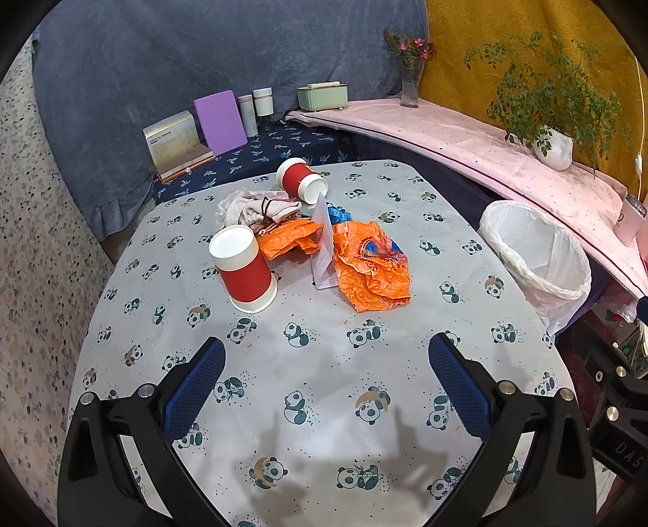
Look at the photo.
The true width of the red paper cup at (250, 284) is 5.1 cm.
The range from the camera to the purple board is 74.8 cm.
The distance from the camera to the orange plastic bag at (369, 264) is 27.1 cm.
Measured from the camera, the white cloth at (255, 209) is 33.1 cm away.
